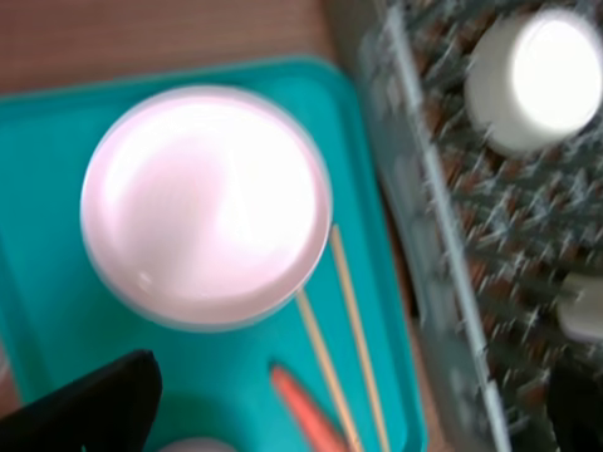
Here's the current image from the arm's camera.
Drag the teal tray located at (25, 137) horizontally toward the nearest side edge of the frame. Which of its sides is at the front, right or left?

left

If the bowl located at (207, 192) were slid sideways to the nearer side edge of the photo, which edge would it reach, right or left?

left

